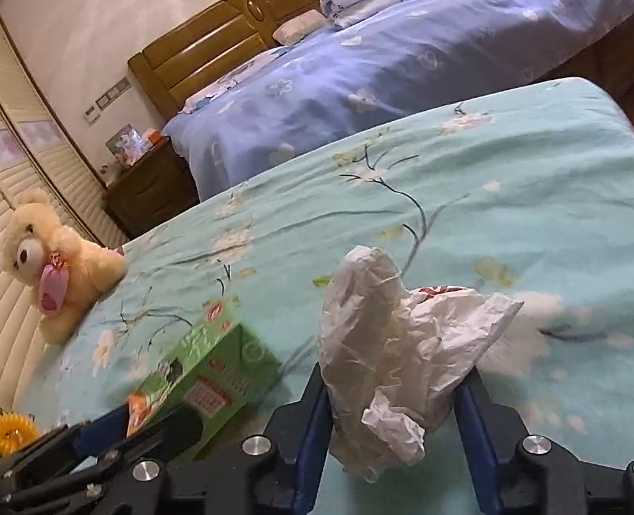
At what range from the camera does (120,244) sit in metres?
1.89

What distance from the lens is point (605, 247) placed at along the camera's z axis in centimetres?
13.1

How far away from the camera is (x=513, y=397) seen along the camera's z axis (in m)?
0.11

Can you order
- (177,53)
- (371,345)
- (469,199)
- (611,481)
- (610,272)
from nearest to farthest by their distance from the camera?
1. (611,481)
2. (371,345)
3. (610,272)
4. (469,199)
5. (177,53)

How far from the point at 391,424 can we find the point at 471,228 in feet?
0.42

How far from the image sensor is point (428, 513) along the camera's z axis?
0.10 m

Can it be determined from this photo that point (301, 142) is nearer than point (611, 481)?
No

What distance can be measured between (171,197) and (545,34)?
77.33 inches

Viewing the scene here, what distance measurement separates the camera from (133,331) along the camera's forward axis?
13.55 inches

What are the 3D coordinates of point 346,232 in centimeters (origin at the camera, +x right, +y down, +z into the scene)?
(2.0, -1.7, 25.7)

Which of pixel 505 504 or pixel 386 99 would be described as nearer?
pixel 505 504

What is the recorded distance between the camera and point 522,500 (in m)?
0.06

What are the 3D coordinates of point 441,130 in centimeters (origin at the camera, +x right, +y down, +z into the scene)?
(9.8, -10.5, 28.9)

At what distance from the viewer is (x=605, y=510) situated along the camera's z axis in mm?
49

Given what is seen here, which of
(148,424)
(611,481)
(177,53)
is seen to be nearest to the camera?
(611,481)

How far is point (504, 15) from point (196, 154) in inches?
24.85

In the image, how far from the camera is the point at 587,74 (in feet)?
2.36

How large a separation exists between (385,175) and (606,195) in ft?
0.55

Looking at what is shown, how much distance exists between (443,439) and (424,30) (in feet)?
2.11

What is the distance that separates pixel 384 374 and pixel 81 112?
101.83 inches

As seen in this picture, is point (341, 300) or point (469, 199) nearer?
point (341, 300)

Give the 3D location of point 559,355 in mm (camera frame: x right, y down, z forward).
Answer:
(85, 35, 113)

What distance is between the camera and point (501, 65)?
1.932ft
